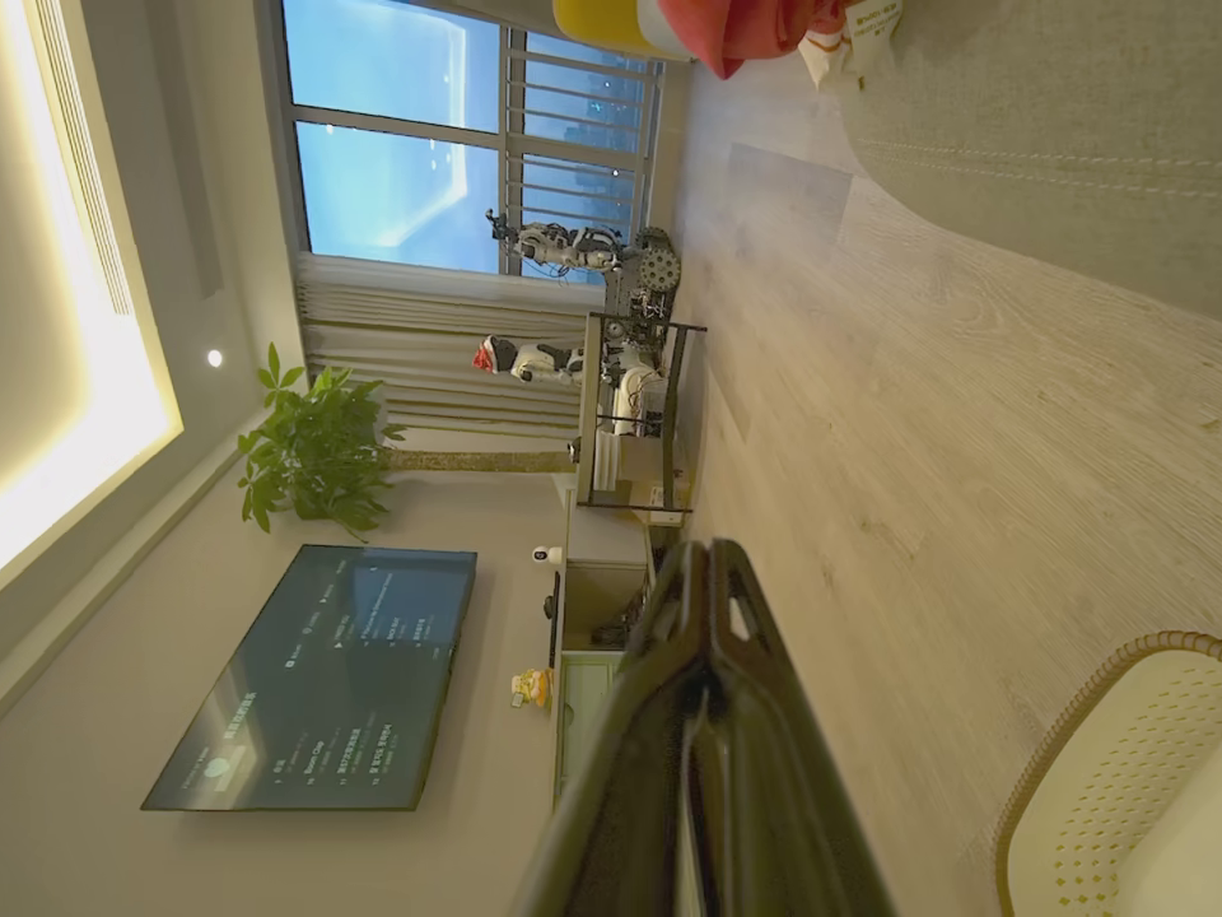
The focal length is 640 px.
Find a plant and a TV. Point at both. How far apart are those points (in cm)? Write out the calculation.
Plant: pixel (316, 456), depth ~ 316.0 cm
TV: pixel (311, 736), depth ~ 202.4 cm
Difference in the image plane ~ 112.0 cm
Depth difference = 316.0 - 202.4 = 113.6 cm
Total distance = sqrt(difference in the image plane**2 + depth difference**2) = sqrt(112.0**2 + 113.6**2) = 159.5 cm
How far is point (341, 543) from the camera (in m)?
2.891
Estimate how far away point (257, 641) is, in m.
2.324
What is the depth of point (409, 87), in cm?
332.0
